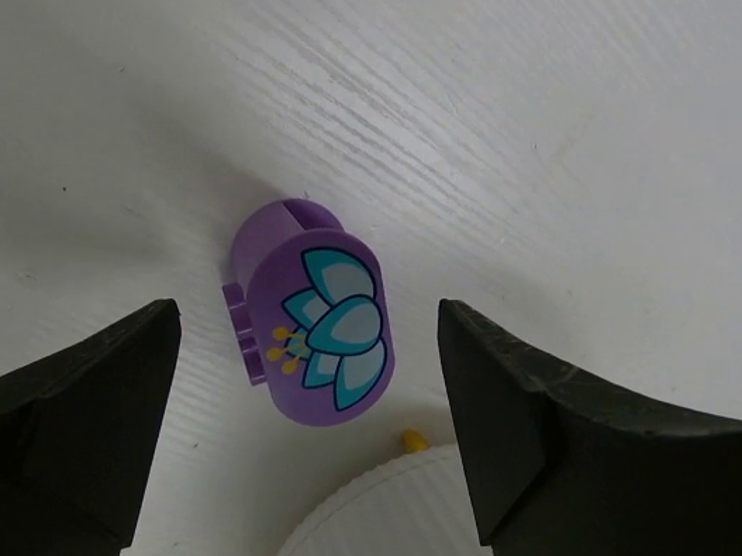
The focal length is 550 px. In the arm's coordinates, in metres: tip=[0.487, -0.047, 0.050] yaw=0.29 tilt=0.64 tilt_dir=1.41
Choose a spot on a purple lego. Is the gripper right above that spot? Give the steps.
Purple lego: pixel (304, 296)
Where the gripper would land: (304, 311)
Gap right in the picture ≈ 0.000 m
Gap up in the picture ≈ 0.004 m
Picture right, in the arm's axes = (cos(yaw), sin(yaw)) = (cos(0.29), sin(0.29)) = (0.958, 0.286)
Picture up, in the arm's axes = (-sin(yaw), cos(yaw)) = (-0.286, 0.958)
Move = gap right · picture right + gap up · picture up = 0.000 · (0.958, 0.286) + 0.004 · (-0.286, 0.958) = (-0.001, 0.004) m
Goal = tip + move = (0.487, -0.047) + (-0.001, 0.004) = (0.486, -0.043) m
Length of the move = √((-0.001)² + 0.004²) = 0.004 m
Lined up (within 0.02 m)? 0.004 < 0.02, so yes
